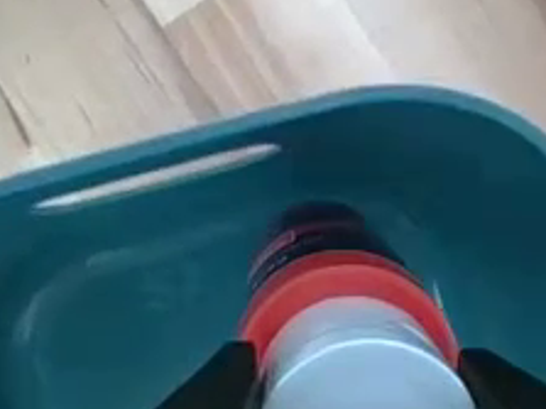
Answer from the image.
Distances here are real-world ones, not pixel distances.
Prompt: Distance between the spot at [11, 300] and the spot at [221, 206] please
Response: Straight line: 0.058 meters.

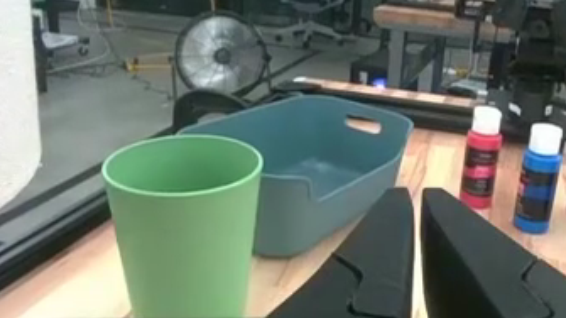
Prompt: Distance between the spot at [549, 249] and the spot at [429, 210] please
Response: Straight line: 0.433 meters.

